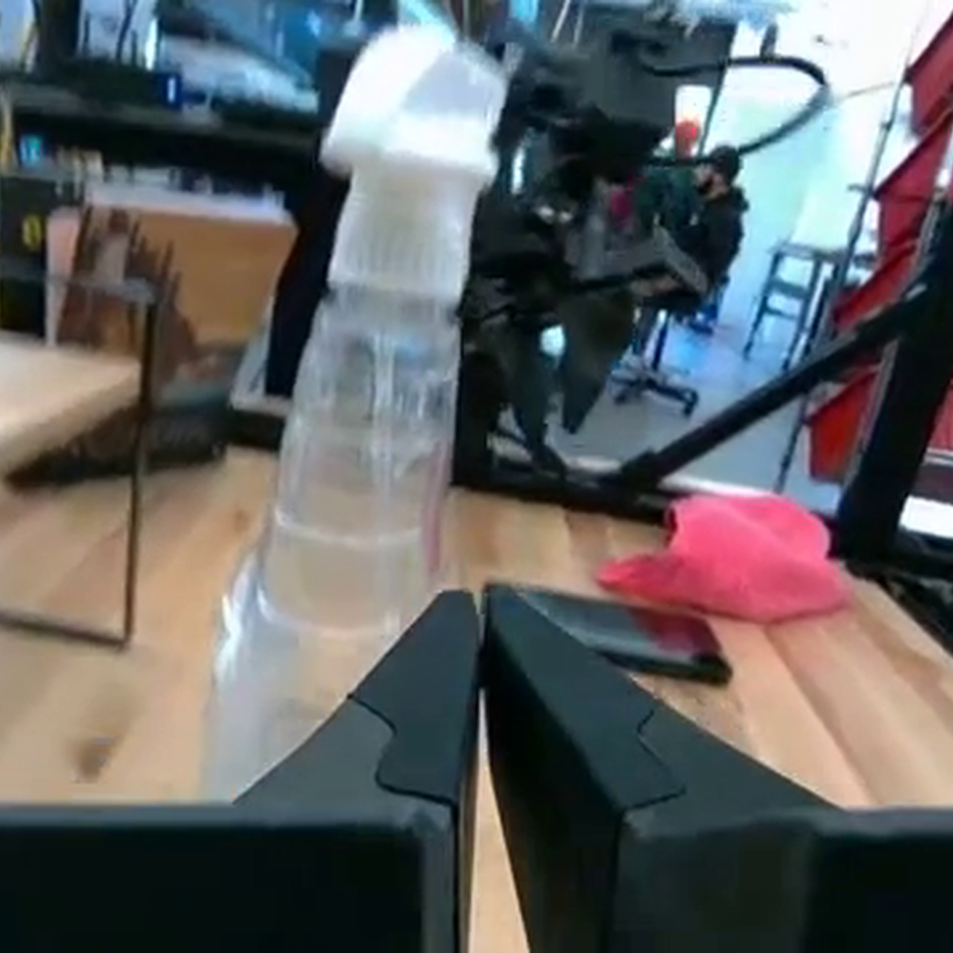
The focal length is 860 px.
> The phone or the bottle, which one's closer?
the bottle
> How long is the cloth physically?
16.0 centimeters
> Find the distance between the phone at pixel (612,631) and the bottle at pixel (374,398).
40.1 centimeters
